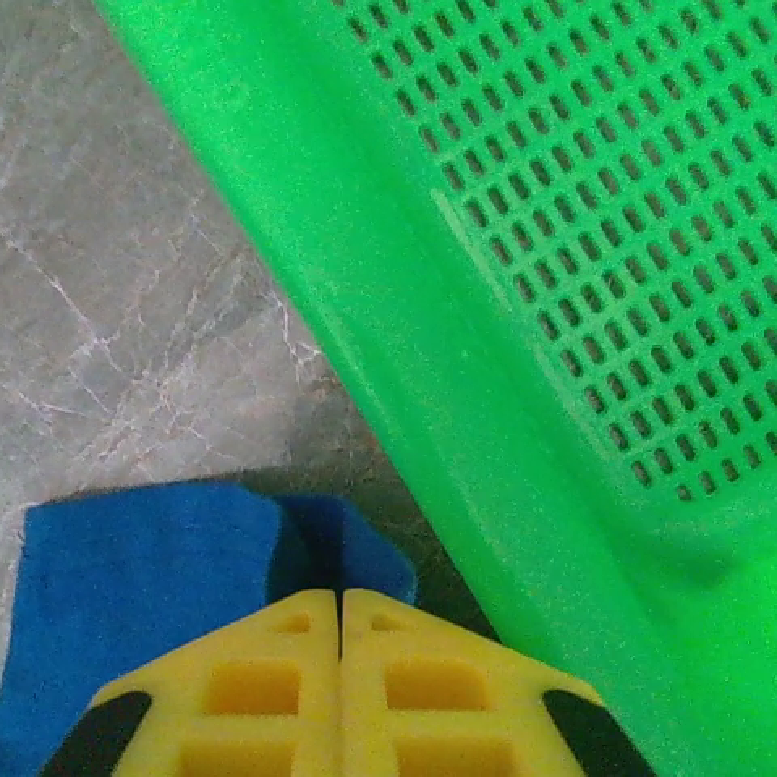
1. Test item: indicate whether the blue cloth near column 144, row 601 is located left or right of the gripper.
left
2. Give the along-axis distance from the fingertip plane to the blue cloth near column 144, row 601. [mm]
64
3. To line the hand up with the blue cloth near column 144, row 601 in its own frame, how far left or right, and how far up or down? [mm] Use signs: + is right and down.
(-56, 60)
